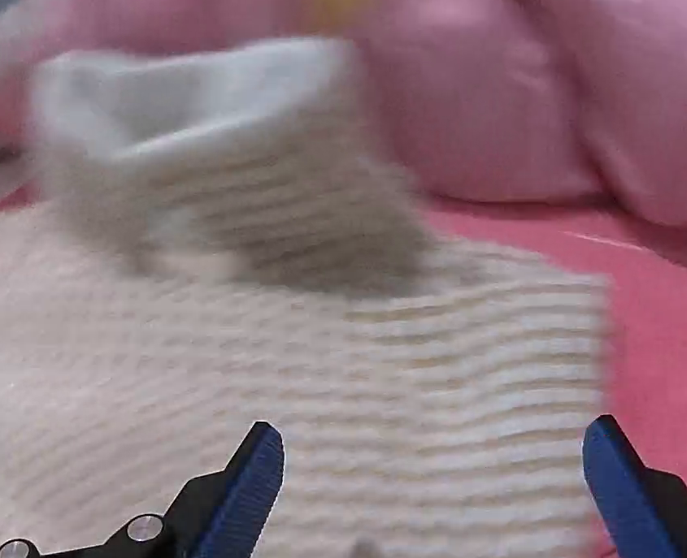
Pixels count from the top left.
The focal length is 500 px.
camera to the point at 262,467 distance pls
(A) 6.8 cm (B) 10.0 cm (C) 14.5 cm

B

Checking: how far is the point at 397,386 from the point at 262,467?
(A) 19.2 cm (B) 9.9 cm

B

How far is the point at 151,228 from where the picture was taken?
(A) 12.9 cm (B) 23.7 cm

B

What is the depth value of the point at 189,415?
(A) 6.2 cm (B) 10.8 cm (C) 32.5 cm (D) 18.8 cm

D

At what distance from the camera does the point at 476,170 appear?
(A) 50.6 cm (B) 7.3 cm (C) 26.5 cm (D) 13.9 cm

C

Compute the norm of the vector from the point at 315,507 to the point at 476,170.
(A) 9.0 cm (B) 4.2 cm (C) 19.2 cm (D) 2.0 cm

C

